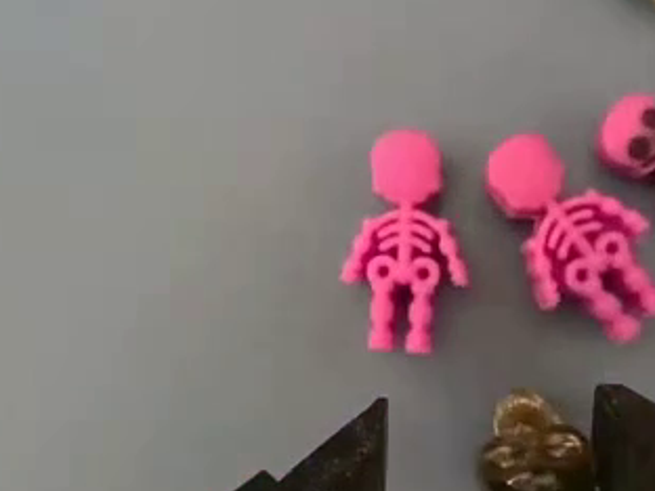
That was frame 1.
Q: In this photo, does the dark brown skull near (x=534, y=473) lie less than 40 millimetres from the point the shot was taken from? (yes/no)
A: No.
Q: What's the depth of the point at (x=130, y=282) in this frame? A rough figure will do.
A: 121 millimetres.
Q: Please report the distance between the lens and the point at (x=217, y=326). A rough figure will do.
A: 117 millimetres.
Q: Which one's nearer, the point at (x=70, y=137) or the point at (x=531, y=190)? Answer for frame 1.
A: The point at (x=531, y=190).
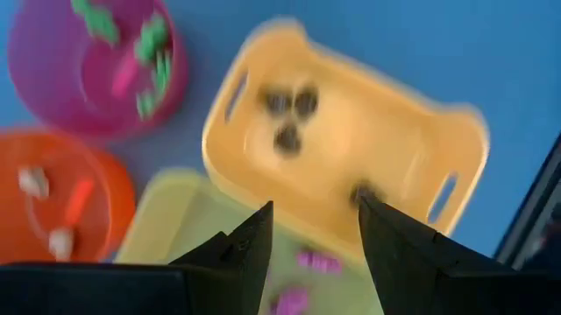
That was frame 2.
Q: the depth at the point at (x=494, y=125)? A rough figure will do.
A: 217 millimetres.
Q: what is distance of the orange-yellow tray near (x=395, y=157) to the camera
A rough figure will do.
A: 217 millimetres.
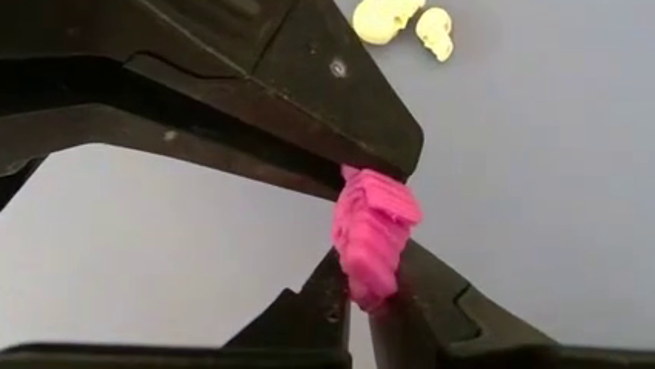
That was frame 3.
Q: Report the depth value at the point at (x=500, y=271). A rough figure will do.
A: 218 millimetres.
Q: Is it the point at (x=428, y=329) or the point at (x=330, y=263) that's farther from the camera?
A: The point at (x=330, y=263).
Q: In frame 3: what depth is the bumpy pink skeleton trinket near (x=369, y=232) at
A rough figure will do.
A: 92 millimetres.
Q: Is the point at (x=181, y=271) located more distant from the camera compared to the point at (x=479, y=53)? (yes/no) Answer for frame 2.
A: No.
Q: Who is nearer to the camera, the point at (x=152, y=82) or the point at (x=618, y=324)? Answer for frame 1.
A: The point at (x=618, y=324).
